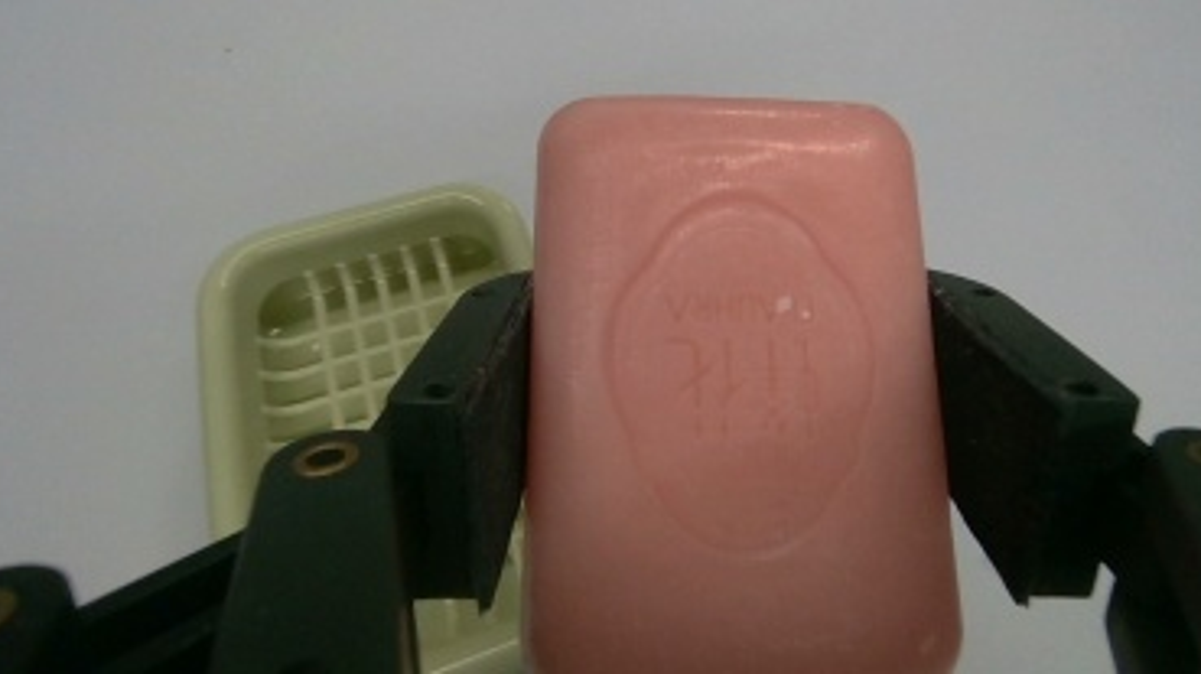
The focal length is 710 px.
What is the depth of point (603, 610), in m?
0.075
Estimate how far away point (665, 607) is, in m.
0.075
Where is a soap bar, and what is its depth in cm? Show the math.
Position in the image: (740, 535)
Endpoints: (532, 385), (935, 385)
Apparent size = 935 - 532 = 403 px
Real size ≈ 4.8 cm
Depth = focal length × real size / apparent size = 710 × 4.8 / 403 = 8.5 cm
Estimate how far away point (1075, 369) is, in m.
0.073
